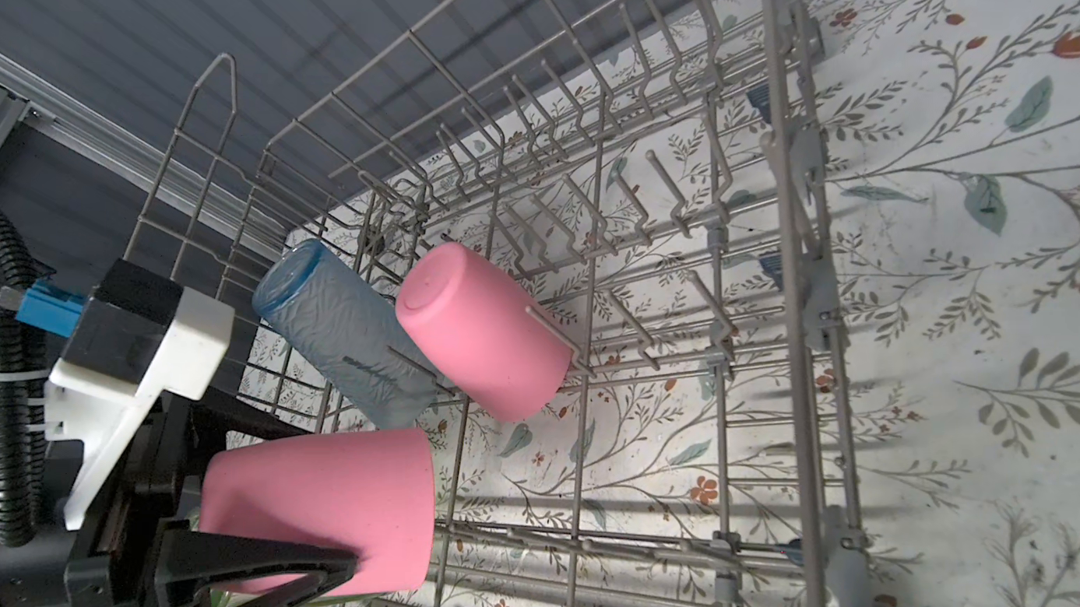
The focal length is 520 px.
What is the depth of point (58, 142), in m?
0.73
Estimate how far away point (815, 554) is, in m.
0.13
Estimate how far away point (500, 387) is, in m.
0.33
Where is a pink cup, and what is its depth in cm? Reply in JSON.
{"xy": [459, 307], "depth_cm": 30.1}
